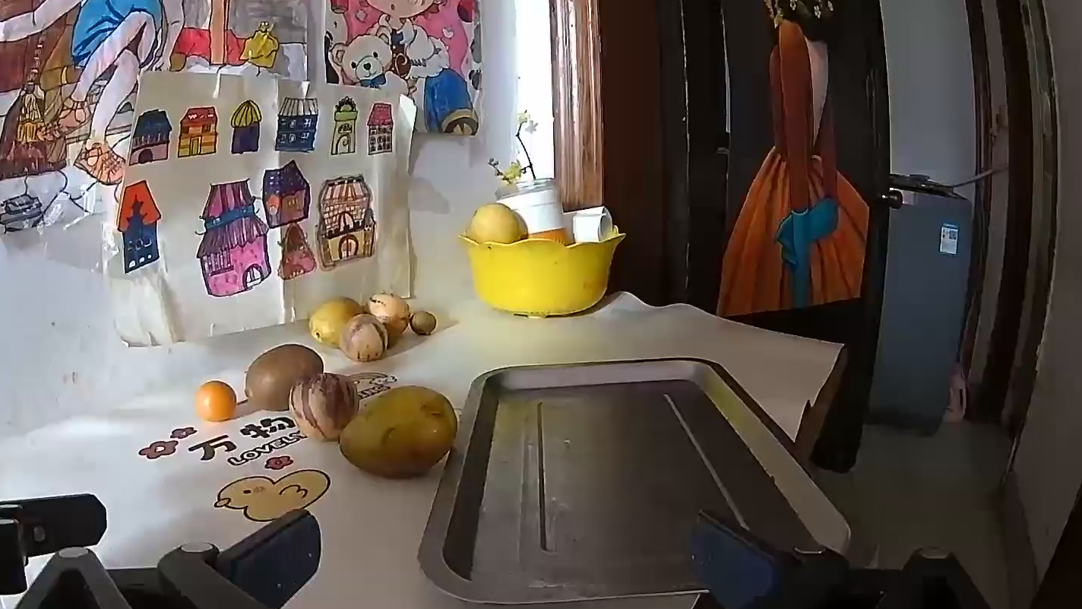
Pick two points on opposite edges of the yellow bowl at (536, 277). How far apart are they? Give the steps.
Actual span ≈ 16.5 cm
Edge pixels: (472, 276), (609, 272)
Apparent span = sqrt((609 - 472)^2 + (276 - 272)^2) = 137 px
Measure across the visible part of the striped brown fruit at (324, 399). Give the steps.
Actual span ≈ 4.5 cm
Edge pixels: (324, 373), (324, 441)
Apparent span = 441 - 373 = 68 px
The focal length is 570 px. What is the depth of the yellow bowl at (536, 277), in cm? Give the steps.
Distance = focal length * actual span / apparent span = 570 * 16.5 / 137 = 68.6 cm
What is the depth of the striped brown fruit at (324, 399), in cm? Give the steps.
Distance = focal length * actual span / apparent span = 570 * 4.5 / 68 = 37.7 cm
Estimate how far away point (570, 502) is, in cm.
30.2
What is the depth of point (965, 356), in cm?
168.9
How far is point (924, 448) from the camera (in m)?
1.548
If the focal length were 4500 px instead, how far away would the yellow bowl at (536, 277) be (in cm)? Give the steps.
Distance = focal length * actual span / apparent span = 4500 * 16.5 / 137 = 542.0 cm
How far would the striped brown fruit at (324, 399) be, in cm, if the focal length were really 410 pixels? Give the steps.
Distance = focal length * actual span / apparent span = 410 * 4.5 / 68 = 27.1 cm
